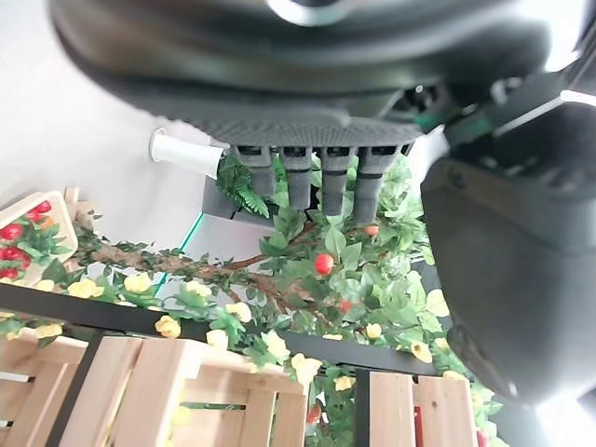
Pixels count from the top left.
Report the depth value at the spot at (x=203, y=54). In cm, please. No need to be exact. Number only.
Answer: 5
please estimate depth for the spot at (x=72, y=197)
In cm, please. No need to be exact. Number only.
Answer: 126
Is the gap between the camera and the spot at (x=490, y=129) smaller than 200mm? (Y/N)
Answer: Y
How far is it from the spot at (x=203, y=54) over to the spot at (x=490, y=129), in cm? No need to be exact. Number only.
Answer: 6
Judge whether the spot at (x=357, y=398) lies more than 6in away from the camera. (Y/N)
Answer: Y
